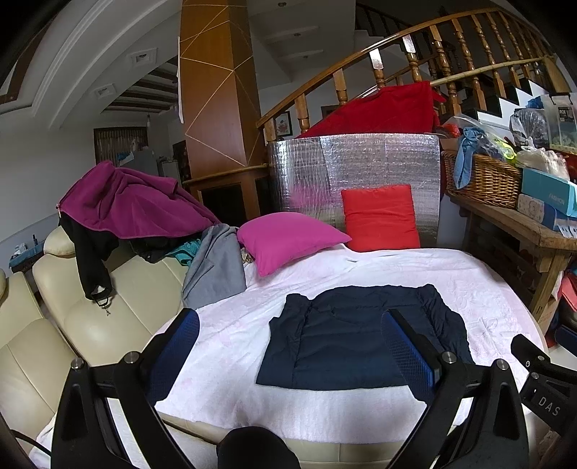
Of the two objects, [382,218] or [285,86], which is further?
[285,86]

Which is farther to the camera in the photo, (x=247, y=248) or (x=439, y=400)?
(x=247, y=248)

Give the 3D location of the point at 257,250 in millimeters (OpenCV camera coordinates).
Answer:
(-109, 14, 822)

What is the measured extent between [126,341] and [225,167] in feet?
3.095

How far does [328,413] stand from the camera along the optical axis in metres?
0.334

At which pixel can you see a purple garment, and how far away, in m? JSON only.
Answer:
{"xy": [126, 206], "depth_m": 0.609}

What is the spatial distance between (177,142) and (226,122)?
4.113m

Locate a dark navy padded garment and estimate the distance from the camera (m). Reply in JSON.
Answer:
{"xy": [364, 339], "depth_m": 0.417}

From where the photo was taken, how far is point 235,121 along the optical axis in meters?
0.993

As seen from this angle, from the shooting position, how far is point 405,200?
105.7 cm

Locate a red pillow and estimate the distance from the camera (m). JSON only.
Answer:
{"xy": [381, 218], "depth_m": 1.065}

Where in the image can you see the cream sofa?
(90, 325)

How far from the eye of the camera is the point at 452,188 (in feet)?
2.784

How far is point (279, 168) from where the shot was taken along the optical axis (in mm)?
1242

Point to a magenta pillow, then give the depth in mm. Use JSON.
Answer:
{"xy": [289, 238], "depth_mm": 838}

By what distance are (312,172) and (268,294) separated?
30.02 inches

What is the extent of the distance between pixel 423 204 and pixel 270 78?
13.171 feet

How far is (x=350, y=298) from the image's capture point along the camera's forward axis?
54.0 cm

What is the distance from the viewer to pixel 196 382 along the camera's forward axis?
43.1cm

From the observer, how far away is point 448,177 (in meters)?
0.851

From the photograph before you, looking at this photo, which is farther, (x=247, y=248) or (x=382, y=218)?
(x=382, y=218)

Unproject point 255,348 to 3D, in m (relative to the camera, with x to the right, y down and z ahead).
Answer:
(-0.083, 0.265, 0.531)
